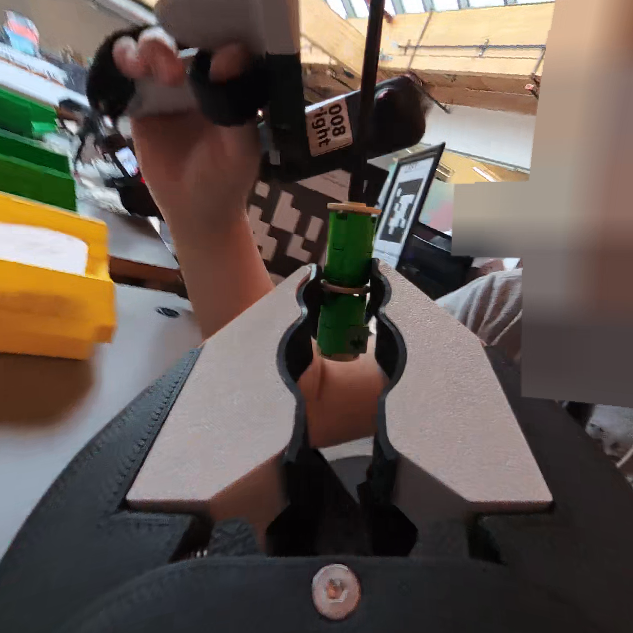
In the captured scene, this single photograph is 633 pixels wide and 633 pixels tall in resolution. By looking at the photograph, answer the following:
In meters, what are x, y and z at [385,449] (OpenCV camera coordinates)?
(0.012, 0.023, 0.072)

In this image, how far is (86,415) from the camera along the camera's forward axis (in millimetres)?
402

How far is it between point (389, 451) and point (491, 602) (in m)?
0.03

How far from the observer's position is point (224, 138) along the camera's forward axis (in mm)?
248

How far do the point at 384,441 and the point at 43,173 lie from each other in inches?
29.50

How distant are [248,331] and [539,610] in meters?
0.08

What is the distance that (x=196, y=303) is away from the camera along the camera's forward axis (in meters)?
0.31

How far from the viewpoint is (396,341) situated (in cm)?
9.6

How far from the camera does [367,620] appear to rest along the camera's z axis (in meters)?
0.05

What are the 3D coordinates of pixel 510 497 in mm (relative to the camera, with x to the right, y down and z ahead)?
(30, 28, 63)

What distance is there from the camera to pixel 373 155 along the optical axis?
0.898ft

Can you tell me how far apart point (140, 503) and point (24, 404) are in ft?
1.29

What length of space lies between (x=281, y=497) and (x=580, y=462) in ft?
0.17

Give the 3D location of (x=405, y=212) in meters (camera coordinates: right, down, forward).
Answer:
(0.207, -0.239, 0.920)

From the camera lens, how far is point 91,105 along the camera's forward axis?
230mm

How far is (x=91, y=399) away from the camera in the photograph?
1.390 feet

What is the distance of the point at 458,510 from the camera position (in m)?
0.06
